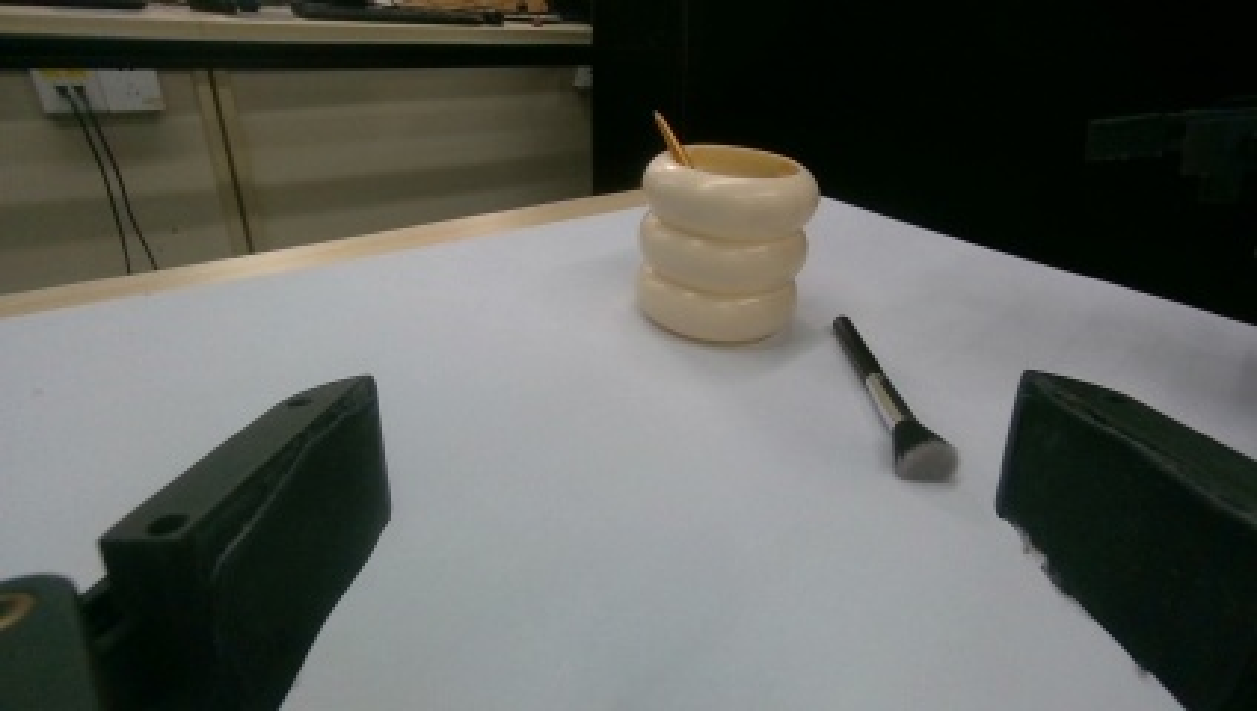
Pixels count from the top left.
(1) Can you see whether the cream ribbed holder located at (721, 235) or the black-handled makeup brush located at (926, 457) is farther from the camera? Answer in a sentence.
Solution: Between the cream ribbed holder located at (721, 235) and the black-handled makeup brush located at (926, 457), the more distant from the lens is the cream ribbed holder.
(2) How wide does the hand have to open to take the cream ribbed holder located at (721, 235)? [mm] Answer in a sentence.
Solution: The width across the cream ribbed holder located at (721, 235) works out to 93 millimeters.
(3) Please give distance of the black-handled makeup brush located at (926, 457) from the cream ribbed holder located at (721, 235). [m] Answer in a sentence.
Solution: Taking depth into account, the black-handled makeup brush located at (926, 457) and the cream ribbed holder located at (721, 235) are 0.15 meters apart.
